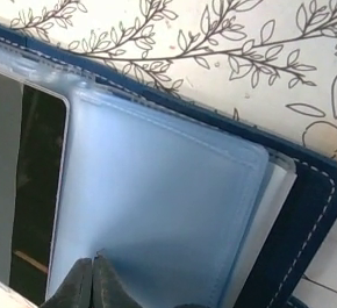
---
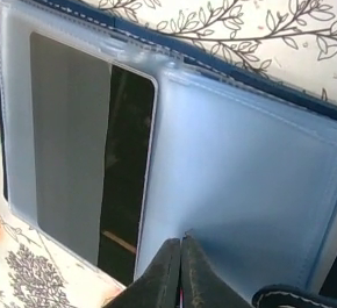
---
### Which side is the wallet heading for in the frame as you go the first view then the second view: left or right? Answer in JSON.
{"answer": "right"}

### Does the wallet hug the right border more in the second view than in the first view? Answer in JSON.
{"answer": "yes"}

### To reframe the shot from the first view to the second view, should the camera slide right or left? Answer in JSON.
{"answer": "left"}

